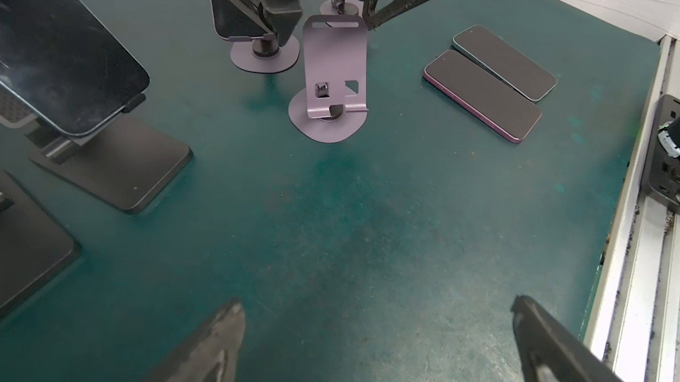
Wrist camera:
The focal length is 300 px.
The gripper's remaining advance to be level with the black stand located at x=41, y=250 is ten centimetres.
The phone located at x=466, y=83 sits thirty-four centimetres from the gripper's fingertips.
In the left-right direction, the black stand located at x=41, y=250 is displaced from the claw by twenty-four centimetres left.
